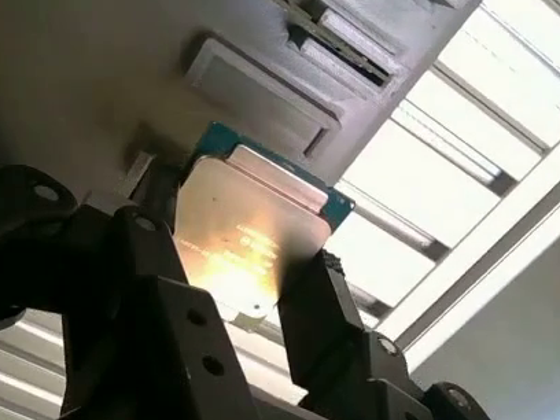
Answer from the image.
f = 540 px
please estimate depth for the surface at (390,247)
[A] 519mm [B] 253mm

B

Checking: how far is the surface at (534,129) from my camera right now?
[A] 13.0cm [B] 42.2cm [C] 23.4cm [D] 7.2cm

C

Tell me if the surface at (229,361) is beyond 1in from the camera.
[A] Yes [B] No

A

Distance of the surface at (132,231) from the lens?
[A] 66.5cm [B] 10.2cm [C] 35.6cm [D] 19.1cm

B

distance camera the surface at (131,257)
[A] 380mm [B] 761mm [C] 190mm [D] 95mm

D

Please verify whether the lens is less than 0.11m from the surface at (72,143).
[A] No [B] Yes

A

